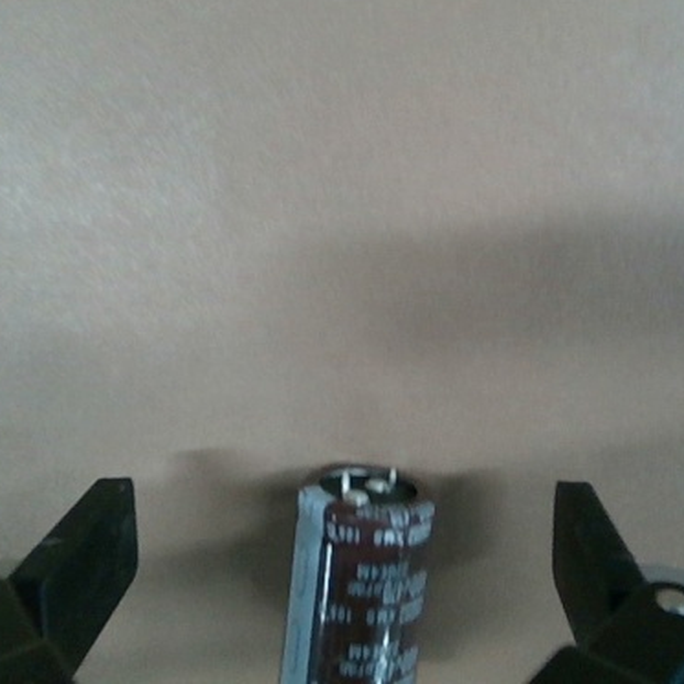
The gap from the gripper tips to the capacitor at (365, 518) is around 0.024 m.
